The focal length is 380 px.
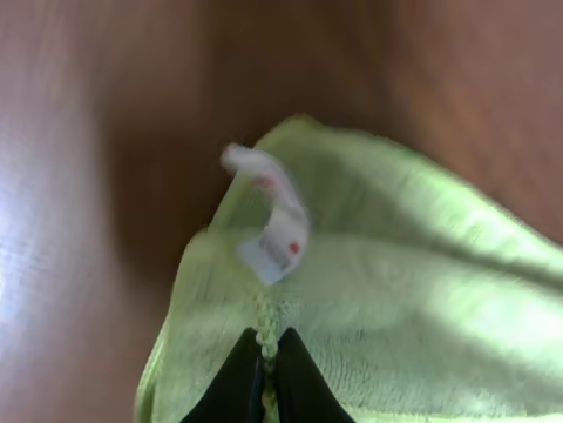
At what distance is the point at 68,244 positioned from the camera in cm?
12.0

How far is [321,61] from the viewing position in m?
0.14

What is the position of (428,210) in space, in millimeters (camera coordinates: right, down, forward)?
(69, 0, 182)

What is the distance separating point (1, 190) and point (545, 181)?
25.6 cm

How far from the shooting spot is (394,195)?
170 millimetres

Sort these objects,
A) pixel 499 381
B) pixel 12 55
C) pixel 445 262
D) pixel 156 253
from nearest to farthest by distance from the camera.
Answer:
pixel 12 55, pixel 156 253, pixel 445 262, pixel 499 381

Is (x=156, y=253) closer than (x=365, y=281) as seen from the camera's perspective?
Yes

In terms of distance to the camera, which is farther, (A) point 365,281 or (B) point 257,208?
(A) point 365,281

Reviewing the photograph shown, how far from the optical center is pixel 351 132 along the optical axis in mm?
154

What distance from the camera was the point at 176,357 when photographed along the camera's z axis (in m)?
0.14

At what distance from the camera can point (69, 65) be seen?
0.350 ft

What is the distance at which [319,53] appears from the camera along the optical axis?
13.8 cm

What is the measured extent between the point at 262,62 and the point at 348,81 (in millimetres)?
36

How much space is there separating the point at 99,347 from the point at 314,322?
3.45 inches

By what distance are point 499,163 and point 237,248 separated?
0.14 meters

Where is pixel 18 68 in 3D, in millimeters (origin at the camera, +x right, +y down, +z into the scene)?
(-73, -39, 102)

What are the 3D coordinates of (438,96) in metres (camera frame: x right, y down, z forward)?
(0.068, -0.050, 0.168)

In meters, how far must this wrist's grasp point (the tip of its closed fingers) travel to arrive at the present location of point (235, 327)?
0.06

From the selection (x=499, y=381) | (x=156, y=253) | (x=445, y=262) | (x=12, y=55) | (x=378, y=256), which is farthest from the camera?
(x=499, y=381)

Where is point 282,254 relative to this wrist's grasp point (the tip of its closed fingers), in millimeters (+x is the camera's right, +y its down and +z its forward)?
(5, -17, 55)

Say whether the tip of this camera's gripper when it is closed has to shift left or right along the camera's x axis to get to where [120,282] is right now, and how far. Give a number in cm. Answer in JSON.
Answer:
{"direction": "left", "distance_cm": 5.2}

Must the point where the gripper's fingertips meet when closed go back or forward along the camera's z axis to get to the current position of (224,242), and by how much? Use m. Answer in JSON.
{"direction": "forward", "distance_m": 0.044}

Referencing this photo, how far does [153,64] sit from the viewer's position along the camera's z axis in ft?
0.38

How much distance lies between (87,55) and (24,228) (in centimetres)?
5.5

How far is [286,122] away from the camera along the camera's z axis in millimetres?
140

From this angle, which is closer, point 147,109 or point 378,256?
point 147,109

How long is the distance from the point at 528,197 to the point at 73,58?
0.749ft
